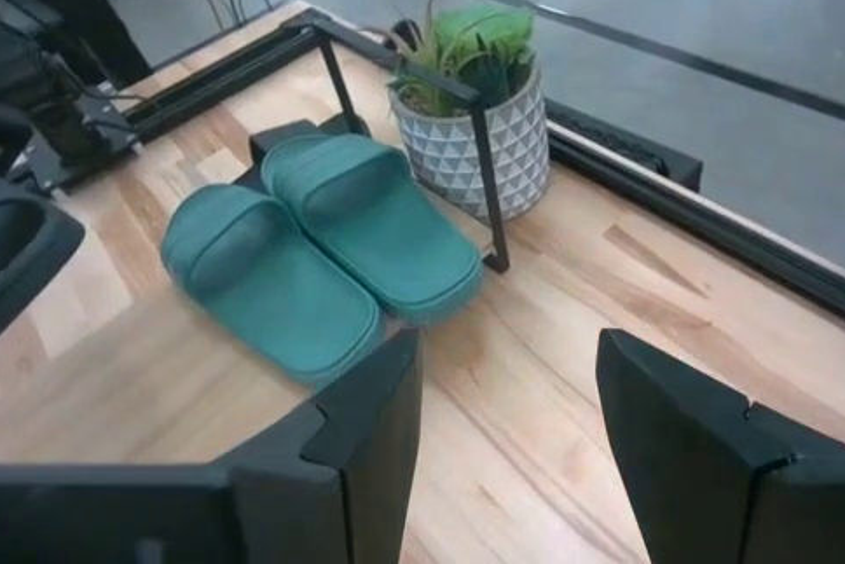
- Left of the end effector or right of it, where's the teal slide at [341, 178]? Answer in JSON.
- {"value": "left"}
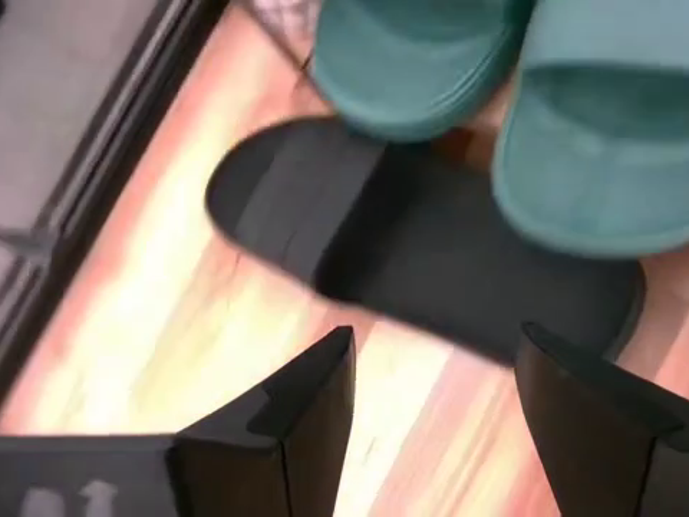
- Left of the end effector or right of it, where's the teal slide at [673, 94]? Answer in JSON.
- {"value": "right"}
